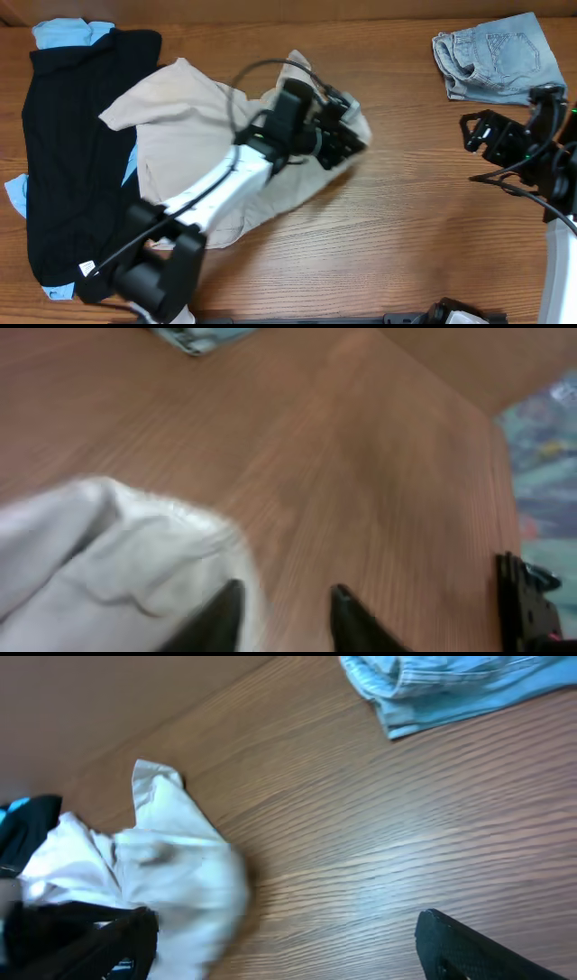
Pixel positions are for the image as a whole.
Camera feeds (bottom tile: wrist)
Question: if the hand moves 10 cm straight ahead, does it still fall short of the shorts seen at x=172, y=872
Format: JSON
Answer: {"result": true}

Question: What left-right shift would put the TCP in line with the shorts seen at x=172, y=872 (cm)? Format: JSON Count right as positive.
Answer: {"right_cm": -14.1}

